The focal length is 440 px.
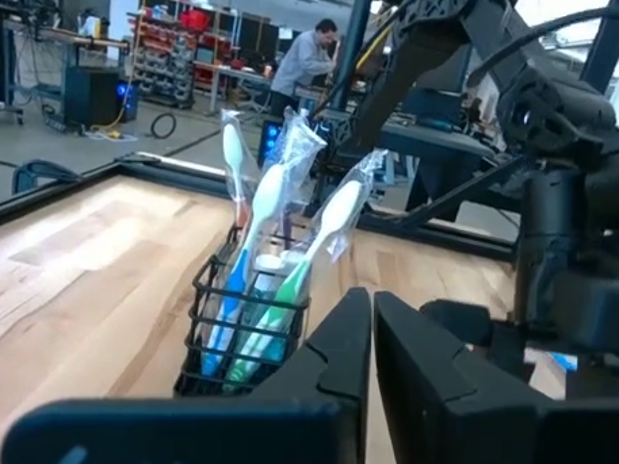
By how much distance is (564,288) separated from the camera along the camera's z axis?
0.27m

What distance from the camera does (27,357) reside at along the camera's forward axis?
1.062ft

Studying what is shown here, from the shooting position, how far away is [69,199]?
586 mm

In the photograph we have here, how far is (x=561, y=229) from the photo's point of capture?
28.8 centimetres

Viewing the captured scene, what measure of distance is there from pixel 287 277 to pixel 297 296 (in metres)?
0.01

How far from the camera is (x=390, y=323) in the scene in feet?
0.28

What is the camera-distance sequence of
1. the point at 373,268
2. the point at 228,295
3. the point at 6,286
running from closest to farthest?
the point at 228,295 → the point at 6,286 → the point at 373,268

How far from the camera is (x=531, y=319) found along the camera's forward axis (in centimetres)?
28.9

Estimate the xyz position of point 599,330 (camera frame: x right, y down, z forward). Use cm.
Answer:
(16.9, 5.8, 24.5)

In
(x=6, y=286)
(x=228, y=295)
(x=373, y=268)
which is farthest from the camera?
(x=373, y=268)

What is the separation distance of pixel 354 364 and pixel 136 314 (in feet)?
1.21

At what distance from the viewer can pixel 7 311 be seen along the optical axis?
14.29 inches

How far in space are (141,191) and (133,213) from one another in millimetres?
89

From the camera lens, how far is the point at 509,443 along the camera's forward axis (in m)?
0.04

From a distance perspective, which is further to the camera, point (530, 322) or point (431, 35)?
point (431, 35)

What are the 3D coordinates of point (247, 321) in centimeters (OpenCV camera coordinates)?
(-4.2, 6.1, 30.0)

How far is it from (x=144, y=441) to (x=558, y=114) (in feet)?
1.13

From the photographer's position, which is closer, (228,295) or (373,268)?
(228,295)

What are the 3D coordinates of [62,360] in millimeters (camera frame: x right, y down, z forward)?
(-180, 94, 329)

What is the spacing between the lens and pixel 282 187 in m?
0.24

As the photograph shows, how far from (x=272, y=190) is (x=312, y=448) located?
0.692 feet

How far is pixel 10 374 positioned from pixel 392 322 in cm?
32.3

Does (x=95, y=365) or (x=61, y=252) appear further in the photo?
(x=61, y=252)
